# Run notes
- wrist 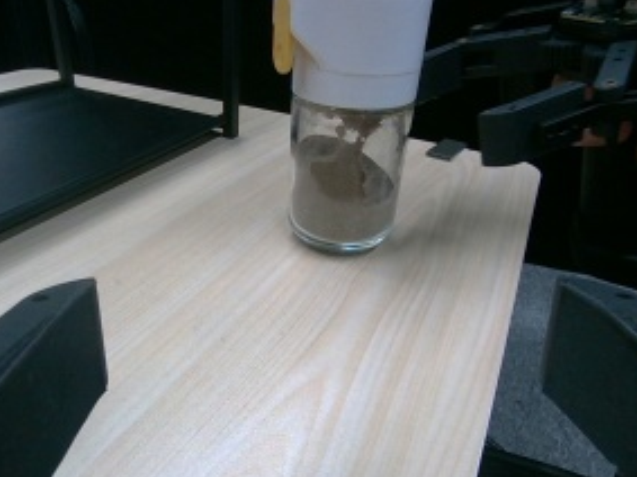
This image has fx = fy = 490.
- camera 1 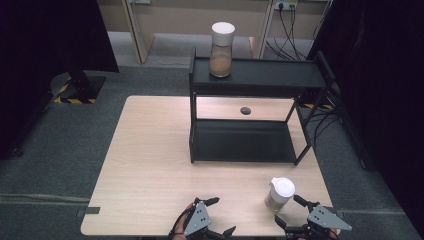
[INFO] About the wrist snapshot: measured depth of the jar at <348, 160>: 214 mm
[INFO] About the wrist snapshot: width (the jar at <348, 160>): 48 mm
